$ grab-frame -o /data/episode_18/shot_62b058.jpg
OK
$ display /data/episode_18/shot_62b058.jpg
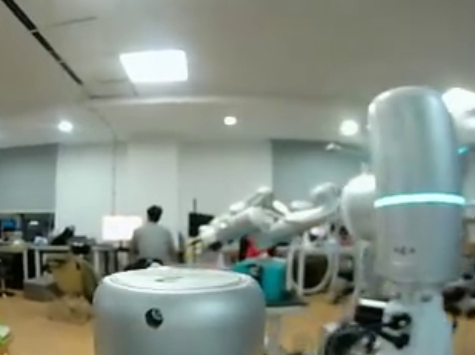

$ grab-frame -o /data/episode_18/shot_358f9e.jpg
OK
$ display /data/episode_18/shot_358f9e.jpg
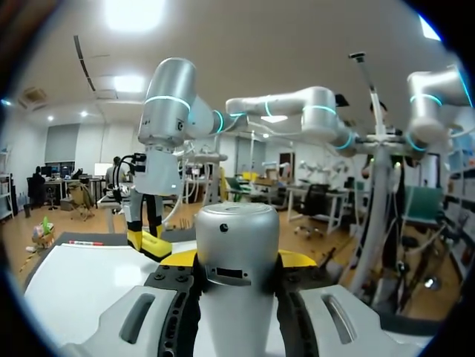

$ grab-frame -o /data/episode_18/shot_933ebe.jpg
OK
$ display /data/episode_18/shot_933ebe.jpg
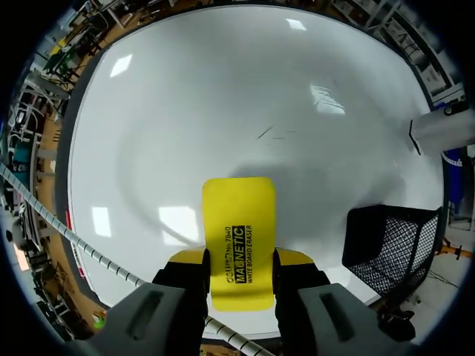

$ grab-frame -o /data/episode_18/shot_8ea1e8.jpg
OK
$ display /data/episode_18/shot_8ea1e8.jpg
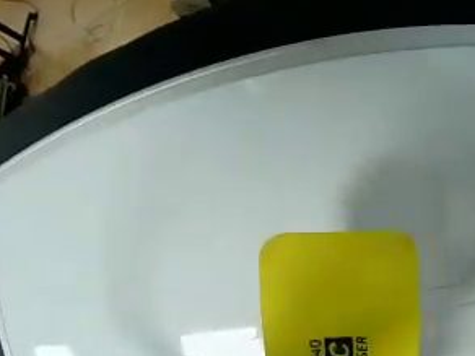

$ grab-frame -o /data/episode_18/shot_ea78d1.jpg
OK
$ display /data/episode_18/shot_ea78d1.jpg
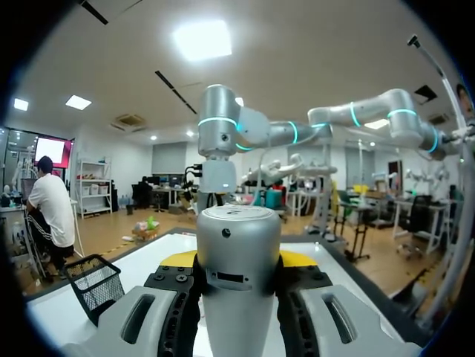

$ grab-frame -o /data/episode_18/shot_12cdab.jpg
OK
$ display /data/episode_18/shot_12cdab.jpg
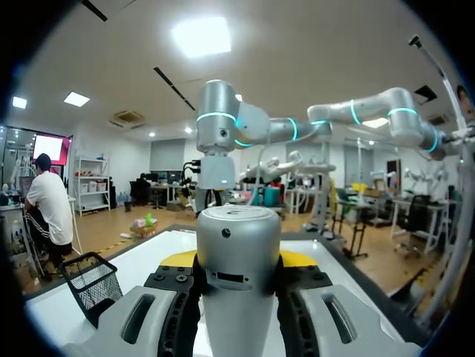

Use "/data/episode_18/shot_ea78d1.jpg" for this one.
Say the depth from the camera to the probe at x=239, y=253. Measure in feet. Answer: 0.2 feet
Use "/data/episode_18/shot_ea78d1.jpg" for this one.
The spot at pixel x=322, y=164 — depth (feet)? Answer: 5.9 feet
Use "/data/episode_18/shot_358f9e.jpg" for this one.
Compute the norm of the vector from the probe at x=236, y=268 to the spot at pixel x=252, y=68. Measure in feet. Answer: 8.6 feet
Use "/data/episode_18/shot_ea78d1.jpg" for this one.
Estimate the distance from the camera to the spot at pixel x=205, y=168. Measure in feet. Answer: 1.2 feet
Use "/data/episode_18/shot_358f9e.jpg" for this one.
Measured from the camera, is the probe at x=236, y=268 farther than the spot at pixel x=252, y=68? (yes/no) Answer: no
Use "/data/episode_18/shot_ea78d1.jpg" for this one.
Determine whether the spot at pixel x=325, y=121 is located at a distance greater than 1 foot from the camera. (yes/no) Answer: yes
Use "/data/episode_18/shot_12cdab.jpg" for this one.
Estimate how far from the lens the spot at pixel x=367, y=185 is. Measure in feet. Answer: 11.5 feet
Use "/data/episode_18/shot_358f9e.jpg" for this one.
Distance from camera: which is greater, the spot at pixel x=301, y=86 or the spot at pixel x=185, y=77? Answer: the spot at pixel x=301, y=86
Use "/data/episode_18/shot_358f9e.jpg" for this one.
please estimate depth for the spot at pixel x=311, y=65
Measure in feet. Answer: 5.3 feet
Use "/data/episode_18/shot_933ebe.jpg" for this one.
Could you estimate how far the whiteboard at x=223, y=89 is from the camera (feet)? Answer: 0.5 feet
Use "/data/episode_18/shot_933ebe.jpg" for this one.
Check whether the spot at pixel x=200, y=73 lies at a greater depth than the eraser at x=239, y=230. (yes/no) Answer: yes
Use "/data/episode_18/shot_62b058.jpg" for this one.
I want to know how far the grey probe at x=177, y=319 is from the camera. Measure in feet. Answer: 0.2 feet
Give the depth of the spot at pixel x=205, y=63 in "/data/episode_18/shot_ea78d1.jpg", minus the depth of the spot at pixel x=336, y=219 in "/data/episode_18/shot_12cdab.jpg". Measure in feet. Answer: -1.5 feet
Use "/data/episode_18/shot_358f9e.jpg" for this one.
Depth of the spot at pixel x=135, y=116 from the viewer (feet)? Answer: 11.1 feet
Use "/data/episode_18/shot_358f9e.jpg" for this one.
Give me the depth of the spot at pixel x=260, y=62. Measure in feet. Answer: 5.8 feet
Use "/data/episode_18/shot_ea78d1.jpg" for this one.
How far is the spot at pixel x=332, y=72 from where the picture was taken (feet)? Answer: 5.2 feet
